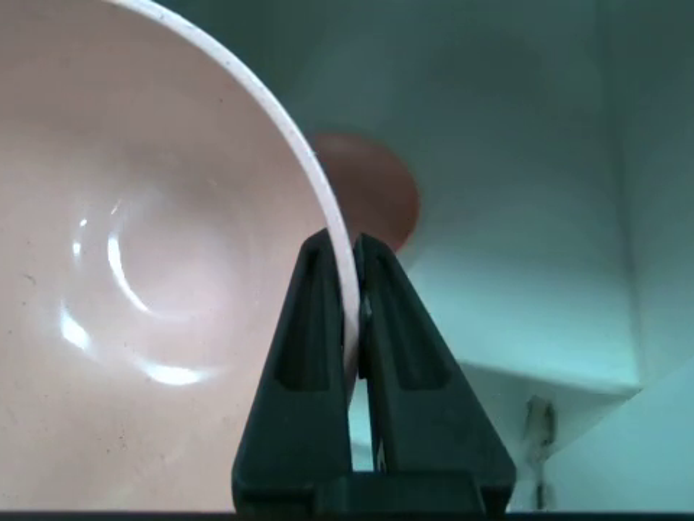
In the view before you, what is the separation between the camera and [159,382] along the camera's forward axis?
0.536ft

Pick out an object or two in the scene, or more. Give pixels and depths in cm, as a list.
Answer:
- pink bowl (100, 261): 16.7 cm

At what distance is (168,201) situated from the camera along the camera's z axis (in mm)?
163

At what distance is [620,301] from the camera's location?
33.3 cm

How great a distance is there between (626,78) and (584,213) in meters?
0.137

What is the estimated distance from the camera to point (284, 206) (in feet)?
0.458

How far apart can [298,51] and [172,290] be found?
0.434m

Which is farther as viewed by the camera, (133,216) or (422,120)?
(422,120)

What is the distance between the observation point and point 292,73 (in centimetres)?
50.6

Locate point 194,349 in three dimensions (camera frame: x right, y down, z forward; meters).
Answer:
(-0.055, 0.032, 0.166)

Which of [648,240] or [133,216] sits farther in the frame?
[648,240]

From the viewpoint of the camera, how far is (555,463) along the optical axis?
42.2 cm

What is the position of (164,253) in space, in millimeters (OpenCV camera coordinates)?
(-67, -2, 167)

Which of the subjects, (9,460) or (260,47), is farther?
(260,47)

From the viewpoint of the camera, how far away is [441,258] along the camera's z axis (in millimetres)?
361

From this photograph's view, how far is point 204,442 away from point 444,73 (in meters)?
0.444

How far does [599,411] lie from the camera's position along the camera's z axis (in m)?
0.353

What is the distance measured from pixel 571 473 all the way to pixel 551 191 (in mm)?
226
